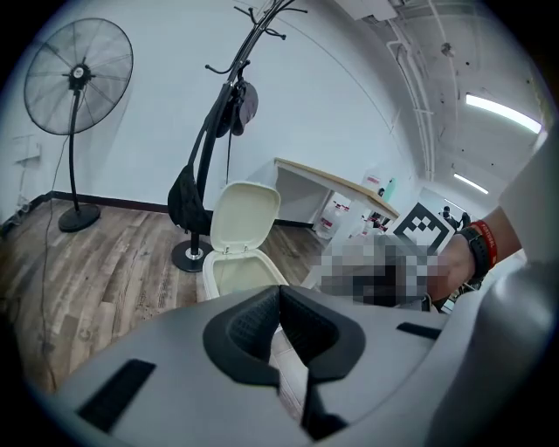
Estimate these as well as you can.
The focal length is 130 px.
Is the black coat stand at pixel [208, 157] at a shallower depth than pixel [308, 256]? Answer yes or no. Yes
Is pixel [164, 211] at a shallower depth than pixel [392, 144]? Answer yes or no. Yes
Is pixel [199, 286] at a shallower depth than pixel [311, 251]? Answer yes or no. Yes
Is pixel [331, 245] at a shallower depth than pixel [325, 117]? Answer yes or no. Yes
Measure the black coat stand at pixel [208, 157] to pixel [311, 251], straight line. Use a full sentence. The black coat stand at pixel [208, 157] and pixel [311, 251] sit about 52.1 in from each other.
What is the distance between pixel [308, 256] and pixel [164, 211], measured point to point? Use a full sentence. Measured in 3D, the distance from pixel [308, 256] to pixel [164, 211] is 59.6 in.
